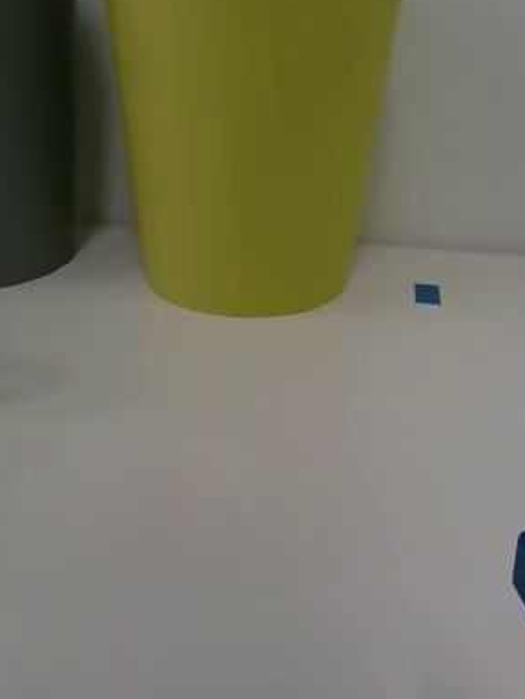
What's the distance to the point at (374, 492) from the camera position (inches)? 13.3
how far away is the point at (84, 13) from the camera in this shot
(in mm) 568
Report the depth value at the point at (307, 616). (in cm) 27.1
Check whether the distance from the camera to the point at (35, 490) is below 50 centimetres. Yes
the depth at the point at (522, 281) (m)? 0.582
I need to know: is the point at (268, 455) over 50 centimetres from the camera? No
